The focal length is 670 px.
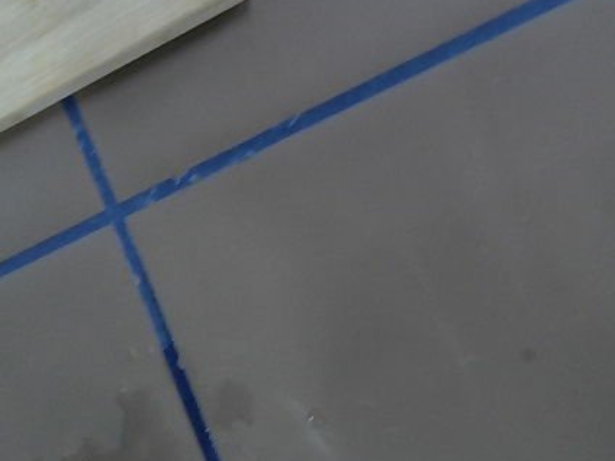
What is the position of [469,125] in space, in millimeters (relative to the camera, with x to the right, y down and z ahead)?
(88, -58, 362)

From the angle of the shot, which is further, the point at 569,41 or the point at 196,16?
the point at 196,16

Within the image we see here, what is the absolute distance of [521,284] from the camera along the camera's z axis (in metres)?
0.360

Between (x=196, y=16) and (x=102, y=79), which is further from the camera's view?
(x=102, y=79)

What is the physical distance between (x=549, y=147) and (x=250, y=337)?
0.205 metres

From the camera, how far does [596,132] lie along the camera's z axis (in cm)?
34.2

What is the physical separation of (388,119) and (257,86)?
8.2cm

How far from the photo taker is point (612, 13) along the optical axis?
33.5 cm

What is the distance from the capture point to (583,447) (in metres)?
0.357

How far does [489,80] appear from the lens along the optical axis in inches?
14.04

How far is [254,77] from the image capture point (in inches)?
15.66

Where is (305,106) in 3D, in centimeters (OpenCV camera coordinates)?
(-0.1, -7.3, 38.9)

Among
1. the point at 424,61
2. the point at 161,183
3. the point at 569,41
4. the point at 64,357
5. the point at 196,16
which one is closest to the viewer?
the point at 569,41

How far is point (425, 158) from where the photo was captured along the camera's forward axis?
370 millimetres

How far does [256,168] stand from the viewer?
40.2 cm

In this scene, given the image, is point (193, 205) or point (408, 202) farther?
point (193, 205)

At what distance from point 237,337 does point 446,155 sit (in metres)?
0.166

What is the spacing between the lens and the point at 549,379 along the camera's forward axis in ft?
1.180

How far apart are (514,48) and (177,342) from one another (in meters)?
0.266

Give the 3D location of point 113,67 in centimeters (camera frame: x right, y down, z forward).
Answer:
(-12.1, -10.2, 41.7)

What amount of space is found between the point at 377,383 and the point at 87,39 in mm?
271

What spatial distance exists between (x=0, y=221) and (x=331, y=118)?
0.795 ft

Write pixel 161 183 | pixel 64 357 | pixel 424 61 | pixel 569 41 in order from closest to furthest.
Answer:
pixel 569 41 → pixel 424 61 → pixel 161 183 → pixel 64 357
